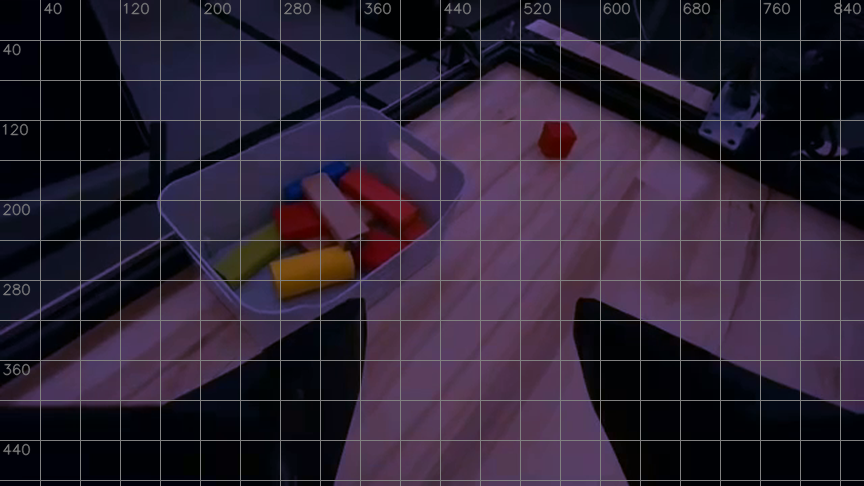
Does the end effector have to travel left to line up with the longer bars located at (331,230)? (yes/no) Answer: yes
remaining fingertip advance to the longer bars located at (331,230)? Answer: 0.24 m
